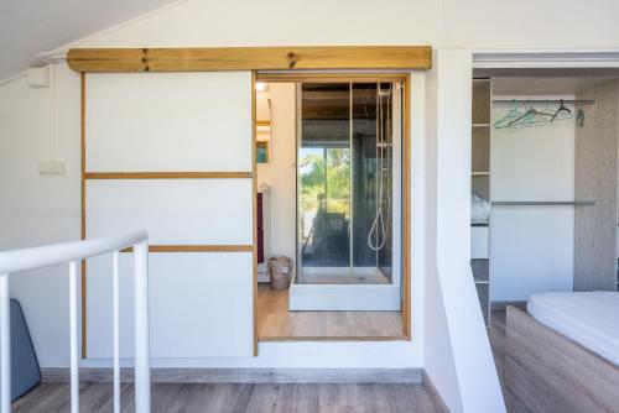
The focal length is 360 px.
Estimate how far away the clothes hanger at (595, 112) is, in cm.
309.0
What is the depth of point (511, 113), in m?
3.198
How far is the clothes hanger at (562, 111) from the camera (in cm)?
308.6
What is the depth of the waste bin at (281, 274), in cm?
409.8
